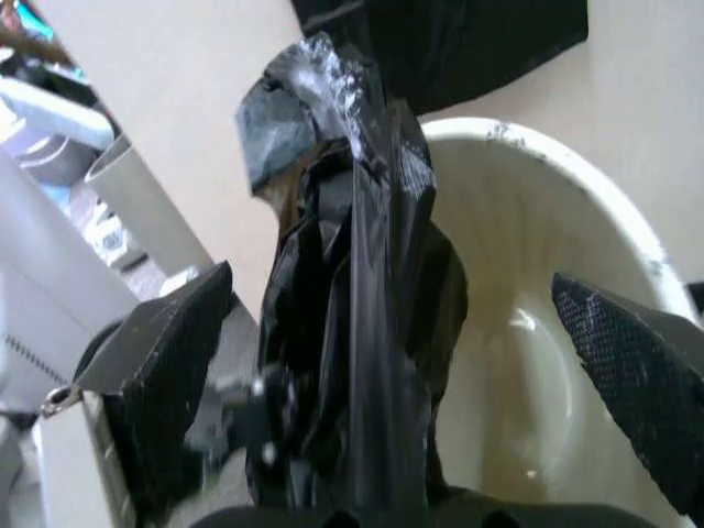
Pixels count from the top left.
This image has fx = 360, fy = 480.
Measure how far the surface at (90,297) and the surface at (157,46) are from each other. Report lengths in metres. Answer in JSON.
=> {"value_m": 0.774}
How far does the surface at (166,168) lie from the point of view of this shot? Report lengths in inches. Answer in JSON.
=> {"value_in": 25.9}
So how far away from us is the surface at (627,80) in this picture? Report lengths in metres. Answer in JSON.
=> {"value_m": 0.413}
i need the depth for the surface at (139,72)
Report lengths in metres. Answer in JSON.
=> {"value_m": 0.554}
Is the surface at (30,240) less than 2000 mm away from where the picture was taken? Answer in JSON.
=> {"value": true}
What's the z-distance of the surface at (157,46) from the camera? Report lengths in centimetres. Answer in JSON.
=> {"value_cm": 52.4}
